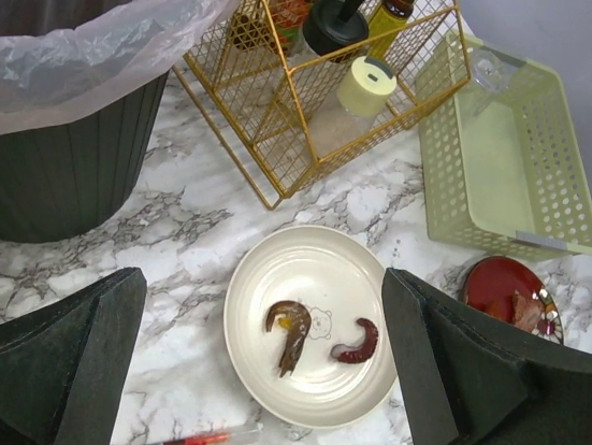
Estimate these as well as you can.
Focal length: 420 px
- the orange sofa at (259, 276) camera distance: Not in view
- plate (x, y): (311, 391)
